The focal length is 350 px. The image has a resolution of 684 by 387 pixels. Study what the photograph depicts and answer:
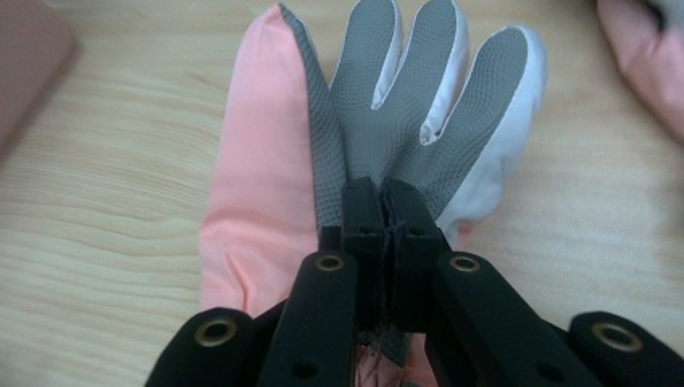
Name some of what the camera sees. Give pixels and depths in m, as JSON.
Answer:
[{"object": "grey palm fabric", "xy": [420, 97], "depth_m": 0.134}]

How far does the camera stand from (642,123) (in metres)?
0.153

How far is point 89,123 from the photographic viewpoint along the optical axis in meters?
0.221

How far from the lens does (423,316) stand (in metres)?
0.080

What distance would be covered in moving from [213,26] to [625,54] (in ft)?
0.777

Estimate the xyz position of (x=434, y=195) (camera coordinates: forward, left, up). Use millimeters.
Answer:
(109, -29, 0)

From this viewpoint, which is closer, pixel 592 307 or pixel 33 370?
pixel 592 307

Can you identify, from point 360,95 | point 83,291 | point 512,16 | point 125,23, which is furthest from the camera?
point 125,23

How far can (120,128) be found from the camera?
8.42 inches

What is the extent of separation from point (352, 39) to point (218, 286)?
0.402 ft

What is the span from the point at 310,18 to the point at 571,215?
18.6 cm

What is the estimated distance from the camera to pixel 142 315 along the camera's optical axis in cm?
15.8

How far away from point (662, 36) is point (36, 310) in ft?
0.989

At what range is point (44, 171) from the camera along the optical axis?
210mm

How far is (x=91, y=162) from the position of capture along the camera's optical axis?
206mm

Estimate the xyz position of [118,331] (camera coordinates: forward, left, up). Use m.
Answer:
(0.156, 0.100, -0.062)

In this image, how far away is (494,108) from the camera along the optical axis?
10.7 cm

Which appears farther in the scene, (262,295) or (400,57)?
(400,57)
